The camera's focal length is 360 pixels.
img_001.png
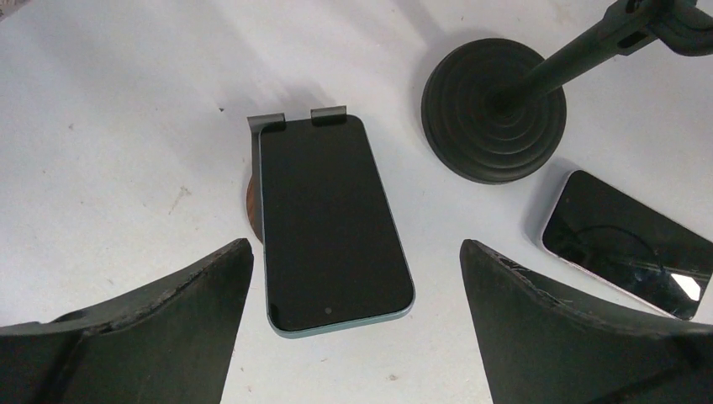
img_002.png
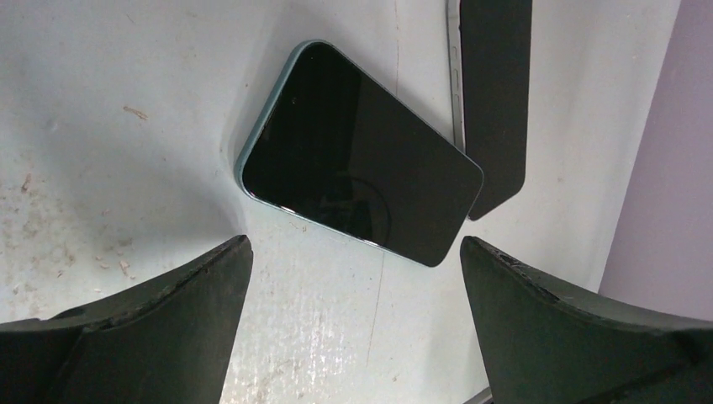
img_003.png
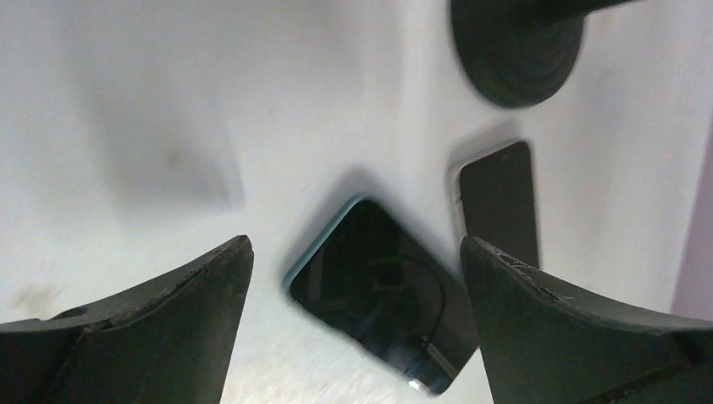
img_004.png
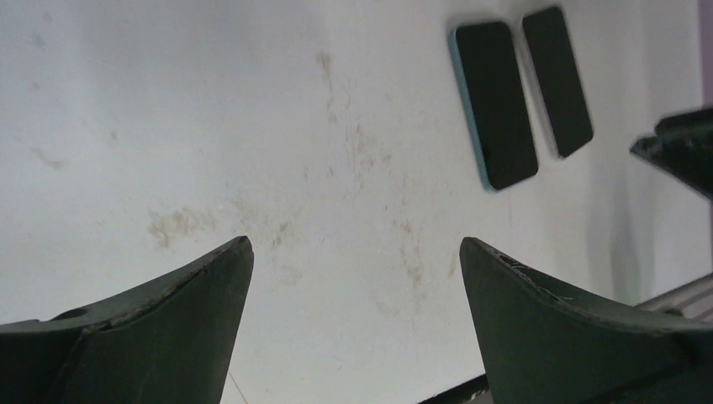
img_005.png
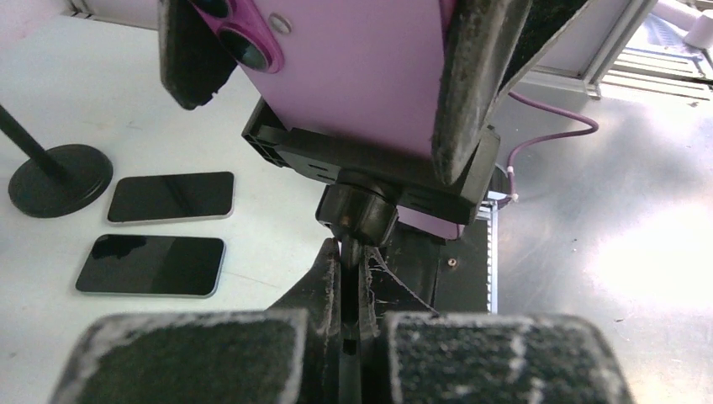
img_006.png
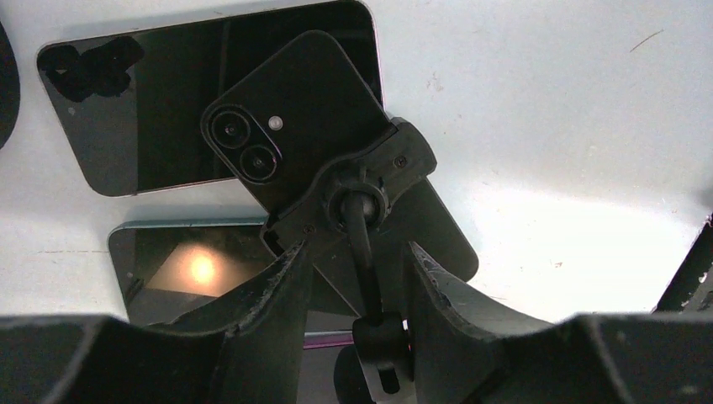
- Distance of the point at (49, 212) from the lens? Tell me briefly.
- The point at (49, 212) is at a depth of 189 millimetres.
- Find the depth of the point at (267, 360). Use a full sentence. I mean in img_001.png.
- The distance from the camera to the point at (267, 360) is 262 millimetres.
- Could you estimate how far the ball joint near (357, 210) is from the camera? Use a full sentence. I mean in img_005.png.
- Measured from the camera, the ball joint near (357, 210) is 115 millimetres away.
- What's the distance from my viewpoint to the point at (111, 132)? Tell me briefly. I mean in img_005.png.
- The point at (111, 132) sits 520 millimetres from the camera.
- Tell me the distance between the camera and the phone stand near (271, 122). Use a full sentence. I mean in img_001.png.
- The camera sees the phone stand near (271, 122) at a depth of 247 millimetres.
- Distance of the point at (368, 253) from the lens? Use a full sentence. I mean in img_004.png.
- The range from the camera to the point at (368, 253) is 268 millimetres.
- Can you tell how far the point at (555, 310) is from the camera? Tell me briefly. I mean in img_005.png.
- The camera depth at the point at (555, 310) is 394 millimetres.
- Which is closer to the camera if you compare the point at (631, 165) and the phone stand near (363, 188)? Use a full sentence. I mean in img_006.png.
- For the point at (631, 165) versus the phone stand near (363, 188), closer to the camera is the phone stand near (363, 188).
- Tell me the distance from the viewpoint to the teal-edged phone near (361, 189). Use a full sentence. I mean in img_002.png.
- The estimated depth of the teal-edged phone near (361, 189) from the camera is 183 millimetres.
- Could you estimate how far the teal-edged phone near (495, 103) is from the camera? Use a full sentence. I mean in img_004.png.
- The teal-edged phone near (495, 103) has a depth from the camera of 320 millimetres.
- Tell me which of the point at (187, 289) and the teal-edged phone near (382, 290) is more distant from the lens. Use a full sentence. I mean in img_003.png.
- Between the point at (187, 289) and the teal-edged phone near (382, 290), the greater distance from the camera belongs to the teal-edged phone near (382, 290).
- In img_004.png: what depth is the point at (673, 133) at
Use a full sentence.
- The image puts the point at (673, 133) at a depth of 219 millimetres.
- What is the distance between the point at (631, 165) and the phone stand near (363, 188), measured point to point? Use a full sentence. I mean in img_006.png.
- A string stretched from the point at (631, 165) to the phone stand near (363, 188) would measure 147 millimetres.
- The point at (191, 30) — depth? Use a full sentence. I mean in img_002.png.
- The camera is separated from the point at (191, 30) by 125 millimetres.
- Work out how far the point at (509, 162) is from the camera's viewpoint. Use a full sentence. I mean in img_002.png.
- The z-distance from the camera to the point at (509, 162) is 260 millimetres.
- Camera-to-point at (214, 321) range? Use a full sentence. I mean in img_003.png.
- The z-distance from the camera to the point at (214, 321) is 112 millimetres.
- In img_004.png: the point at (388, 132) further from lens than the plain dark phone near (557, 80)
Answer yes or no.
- No.
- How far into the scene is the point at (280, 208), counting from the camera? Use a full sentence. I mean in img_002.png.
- The z-distance from the camera to the point at (280, 208) is 158 millimetres.
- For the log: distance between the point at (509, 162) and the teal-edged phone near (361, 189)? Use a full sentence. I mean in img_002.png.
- As the crow flies, the point at (509, 162) to the teal-edged phone near (361, 189) is 133 millimetres.
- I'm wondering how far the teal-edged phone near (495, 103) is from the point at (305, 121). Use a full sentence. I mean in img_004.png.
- Measured in 3D, the distance from the point at (305, 121) to the teal-edged phone near (495, 103) is 178 millimetres.
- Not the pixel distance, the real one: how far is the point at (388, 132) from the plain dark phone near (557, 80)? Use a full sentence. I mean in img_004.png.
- Measured point to point, the point at (388, 132) and the plain dark phone near (557, 80) are 208 millimetres apart.
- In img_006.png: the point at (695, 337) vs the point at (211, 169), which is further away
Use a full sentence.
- Between the point at (211, 169) and the point at (695, 337), the one that lies farther from the camera is the point at (211, 169).
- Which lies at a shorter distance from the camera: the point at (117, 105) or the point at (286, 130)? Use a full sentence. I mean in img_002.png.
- In the depth comparison of the point at (117, 105) and the point at (286, 130), the closer one is the point at (117, 105).
